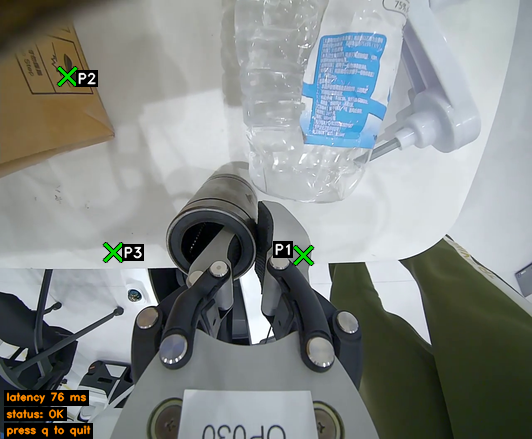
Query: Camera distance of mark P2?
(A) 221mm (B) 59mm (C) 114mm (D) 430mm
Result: C
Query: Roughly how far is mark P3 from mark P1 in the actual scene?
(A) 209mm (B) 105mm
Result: A
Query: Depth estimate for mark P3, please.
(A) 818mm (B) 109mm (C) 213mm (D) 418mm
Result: C
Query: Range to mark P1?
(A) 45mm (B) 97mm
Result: B
